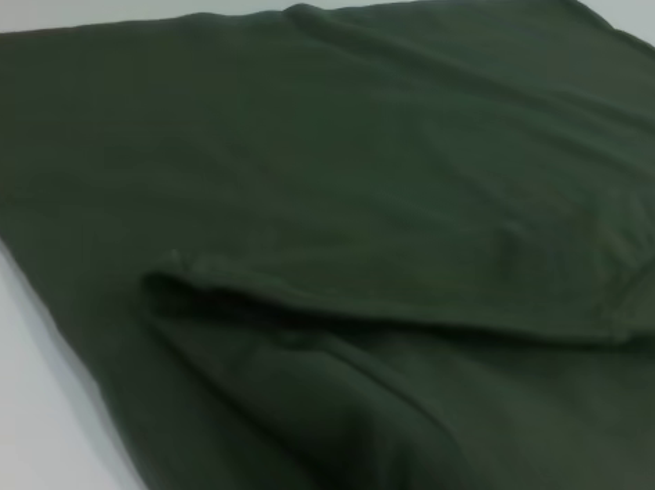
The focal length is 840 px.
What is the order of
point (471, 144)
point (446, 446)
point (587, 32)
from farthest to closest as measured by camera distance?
point (587, 32) → point (471, 144) → point (446, 446)

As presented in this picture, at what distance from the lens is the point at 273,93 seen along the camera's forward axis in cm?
45.9

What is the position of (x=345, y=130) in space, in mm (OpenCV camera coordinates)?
(9, -60, 443)

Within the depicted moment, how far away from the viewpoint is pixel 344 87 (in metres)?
0.484

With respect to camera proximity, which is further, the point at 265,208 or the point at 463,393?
the point at 265,208

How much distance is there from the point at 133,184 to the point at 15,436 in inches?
5.64

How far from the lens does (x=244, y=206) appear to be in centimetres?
36.6

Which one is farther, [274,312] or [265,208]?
[265,208]

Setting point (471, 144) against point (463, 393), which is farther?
point (471, 144)

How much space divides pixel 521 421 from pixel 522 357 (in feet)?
0.113

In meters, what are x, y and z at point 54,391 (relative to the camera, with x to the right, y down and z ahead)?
(-0.086, 0.046, 0.262)

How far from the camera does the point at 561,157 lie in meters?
0.470

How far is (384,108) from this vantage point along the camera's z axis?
47.4cm

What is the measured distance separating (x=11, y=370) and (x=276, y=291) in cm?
10.0

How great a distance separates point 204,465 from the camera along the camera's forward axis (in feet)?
0.818

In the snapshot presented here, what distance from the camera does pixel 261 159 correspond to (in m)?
0.401

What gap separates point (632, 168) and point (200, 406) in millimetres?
308

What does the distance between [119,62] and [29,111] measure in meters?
0.074

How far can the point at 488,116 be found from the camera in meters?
0.491

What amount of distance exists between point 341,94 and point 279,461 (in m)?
0.266

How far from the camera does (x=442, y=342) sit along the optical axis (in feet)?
1.054

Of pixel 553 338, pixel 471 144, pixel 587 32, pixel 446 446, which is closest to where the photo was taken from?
pixel 446 446

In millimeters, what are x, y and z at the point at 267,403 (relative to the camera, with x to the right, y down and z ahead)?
(-19, 51, 272)
